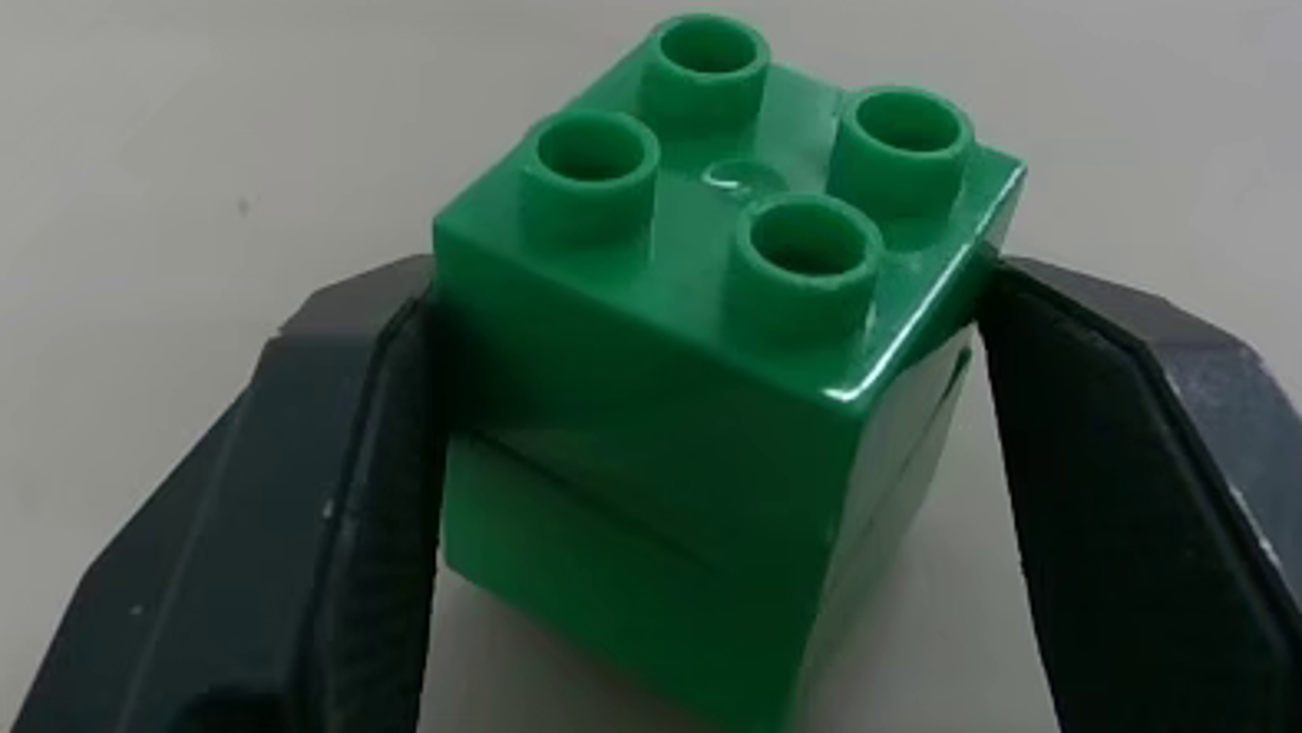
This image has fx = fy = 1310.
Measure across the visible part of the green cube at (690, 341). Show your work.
Actual span ≈ 4.8 cm
Endpoints: (530, 615), (839, 88)
Span in pixels = sqrt((839 - 530)^2 + (615 - 88)^2) = 611 px
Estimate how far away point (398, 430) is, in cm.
8.1
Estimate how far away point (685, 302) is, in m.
0.083
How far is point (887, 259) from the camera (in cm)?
8.8
